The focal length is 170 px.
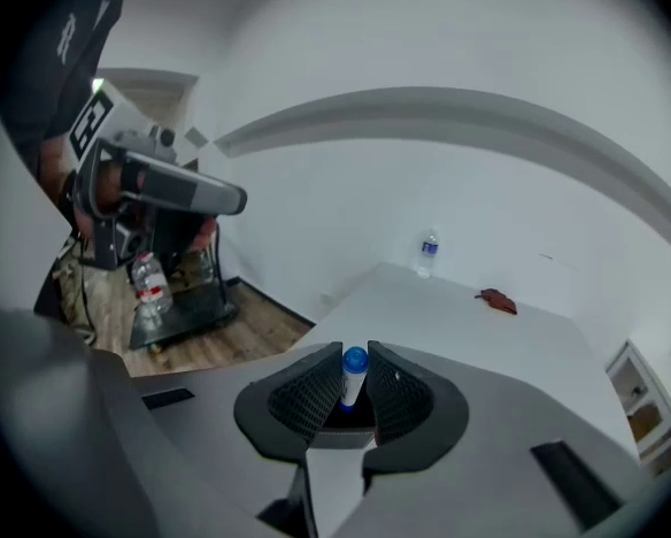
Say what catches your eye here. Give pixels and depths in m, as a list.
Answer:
- marker (353, 374): 0.102 m

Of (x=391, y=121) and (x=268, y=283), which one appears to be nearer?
(x=391, y=121)

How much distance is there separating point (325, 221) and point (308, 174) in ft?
0.882

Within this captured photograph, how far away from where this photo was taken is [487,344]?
0.367 meters

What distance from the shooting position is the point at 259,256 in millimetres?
1420

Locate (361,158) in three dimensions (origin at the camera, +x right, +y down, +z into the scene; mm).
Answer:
(107, -478, 659)

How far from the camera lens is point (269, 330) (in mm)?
1265

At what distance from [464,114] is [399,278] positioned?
0.682 meters

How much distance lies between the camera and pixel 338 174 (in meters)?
0.749

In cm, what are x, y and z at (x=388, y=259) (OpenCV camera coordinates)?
(24.9, -4.5, 78.5)

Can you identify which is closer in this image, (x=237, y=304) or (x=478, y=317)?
(x=478, y=317)

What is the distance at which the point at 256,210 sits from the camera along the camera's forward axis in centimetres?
120.5

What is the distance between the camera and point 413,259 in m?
0.720

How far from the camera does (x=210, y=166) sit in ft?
4.495

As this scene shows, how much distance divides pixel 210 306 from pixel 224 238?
73.8 cm

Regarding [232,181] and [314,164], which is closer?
[314,164]

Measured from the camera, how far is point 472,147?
421mm

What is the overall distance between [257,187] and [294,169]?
0.392 metres
